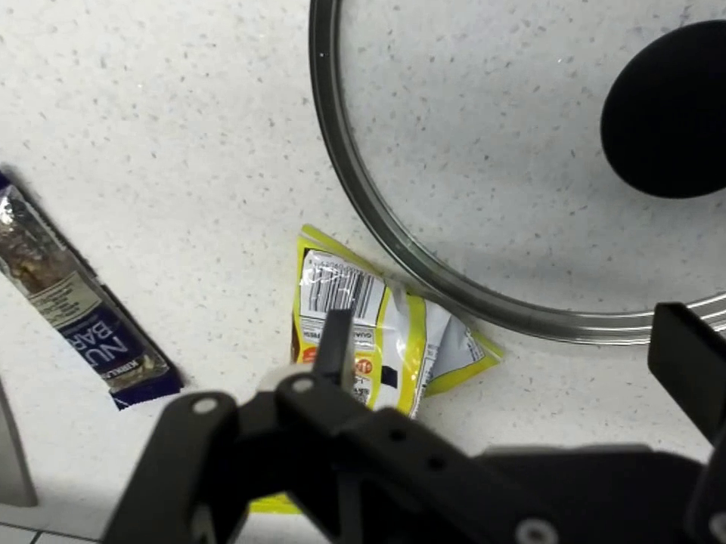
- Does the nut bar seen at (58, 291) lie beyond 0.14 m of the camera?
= Yep
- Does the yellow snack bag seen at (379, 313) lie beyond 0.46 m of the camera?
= Nope
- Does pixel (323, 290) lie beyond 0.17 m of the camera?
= Yep
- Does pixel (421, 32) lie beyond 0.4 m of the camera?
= Nope
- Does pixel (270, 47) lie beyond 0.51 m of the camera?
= Nope
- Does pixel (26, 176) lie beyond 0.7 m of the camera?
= Nope
